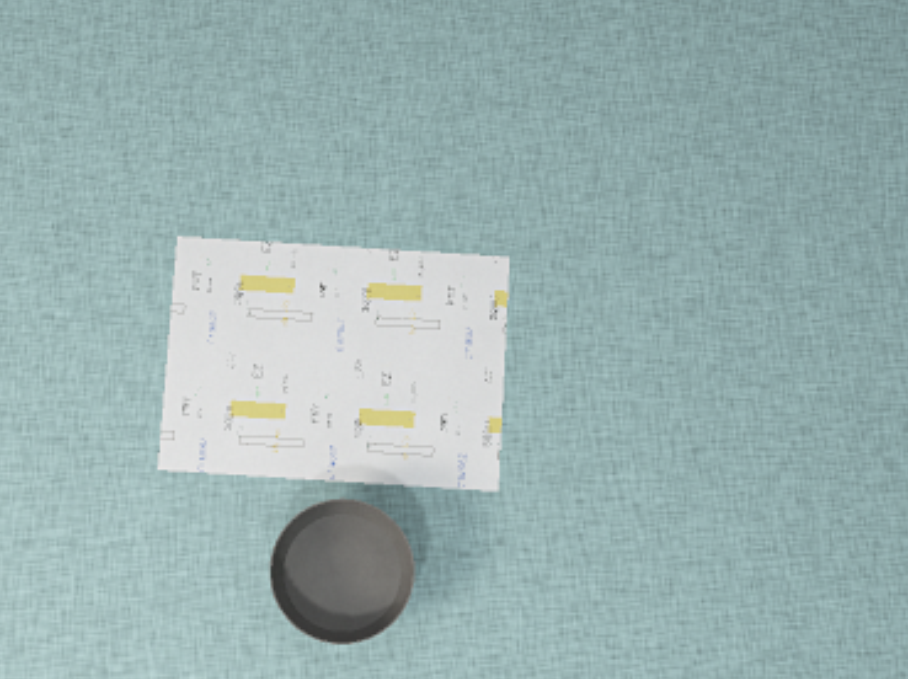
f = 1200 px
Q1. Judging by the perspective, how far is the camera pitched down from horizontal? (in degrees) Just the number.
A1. 77

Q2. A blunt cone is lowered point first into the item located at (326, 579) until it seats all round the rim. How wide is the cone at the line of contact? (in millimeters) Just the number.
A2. 116

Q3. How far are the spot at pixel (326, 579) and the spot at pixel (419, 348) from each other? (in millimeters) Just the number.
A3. 219

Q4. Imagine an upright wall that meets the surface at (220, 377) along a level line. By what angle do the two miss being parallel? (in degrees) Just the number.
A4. 90

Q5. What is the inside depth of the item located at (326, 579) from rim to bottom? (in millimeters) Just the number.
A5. 46

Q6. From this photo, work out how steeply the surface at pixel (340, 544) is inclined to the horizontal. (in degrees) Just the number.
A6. 0

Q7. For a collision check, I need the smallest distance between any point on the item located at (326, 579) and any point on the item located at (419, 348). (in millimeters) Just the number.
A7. 29

